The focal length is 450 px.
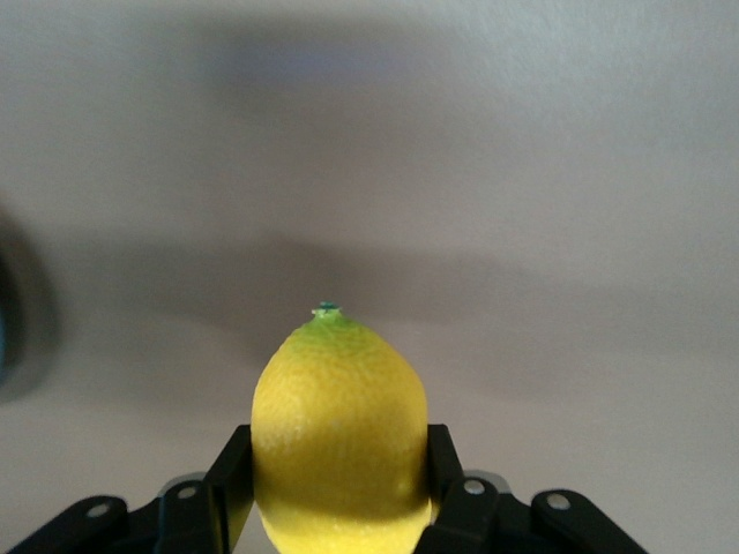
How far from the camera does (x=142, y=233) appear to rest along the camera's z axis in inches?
9.29

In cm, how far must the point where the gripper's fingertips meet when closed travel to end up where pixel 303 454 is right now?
3.5

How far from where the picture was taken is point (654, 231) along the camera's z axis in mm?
210

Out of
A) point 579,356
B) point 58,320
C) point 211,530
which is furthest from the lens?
point 58,320

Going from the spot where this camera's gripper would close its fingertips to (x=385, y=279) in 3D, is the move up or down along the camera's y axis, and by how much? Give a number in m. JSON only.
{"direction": "up", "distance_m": 0.059}

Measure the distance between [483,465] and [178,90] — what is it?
0.901 feet

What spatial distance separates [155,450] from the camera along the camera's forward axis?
1.000 feet

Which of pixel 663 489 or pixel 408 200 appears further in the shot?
pixel 663 489

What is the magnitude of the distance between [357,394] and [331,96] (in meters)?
0.13

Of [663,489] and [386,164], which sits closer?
[386,164]

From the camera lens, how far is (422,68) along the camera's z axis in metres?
0.19

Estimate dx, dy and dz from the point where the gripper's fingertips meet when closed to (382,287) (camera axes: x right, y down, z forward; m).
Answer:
(0.016, -0.055, 0.073)

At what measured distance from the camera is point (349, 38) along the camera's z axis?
0.18 meters

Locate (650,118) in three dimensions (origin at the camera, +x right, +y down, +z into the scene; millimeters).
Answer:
(118, -68, 188)

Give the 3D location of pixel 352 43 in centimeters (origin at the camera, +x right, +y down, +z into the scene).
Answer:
(-0.8, -9.8, 18.5)

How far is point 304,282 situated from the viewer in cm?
24.0

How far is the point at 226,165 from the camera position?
21.4cm

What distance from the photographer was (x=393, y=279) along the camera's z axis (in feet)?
0.77

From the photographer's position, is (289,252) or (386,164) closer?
(386,164)

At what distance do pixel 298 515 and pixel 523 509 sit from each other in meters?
0.07

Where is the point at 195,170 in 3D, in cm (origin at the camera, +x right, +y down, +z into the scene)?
(-8.6, -5.3, 21.7)

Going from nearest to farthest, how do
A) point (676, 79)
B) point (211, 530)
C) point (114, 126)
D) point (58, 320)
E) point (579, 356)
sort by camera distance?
point (211, 530), point (676, 79), point (114, 126), point (579, 356), point (58, 320)

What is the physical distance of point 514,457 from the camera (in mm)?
281

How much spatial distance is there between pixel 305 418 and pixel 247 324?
0.433 feet

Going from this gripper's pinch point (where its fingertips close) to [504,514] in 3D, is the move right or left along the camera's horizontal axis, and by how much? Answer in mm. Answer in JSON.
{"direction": "right", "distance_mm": 43}

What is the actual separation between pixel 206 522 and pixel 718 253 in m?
0.24

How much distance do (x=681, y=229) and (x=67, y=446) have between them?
399mm
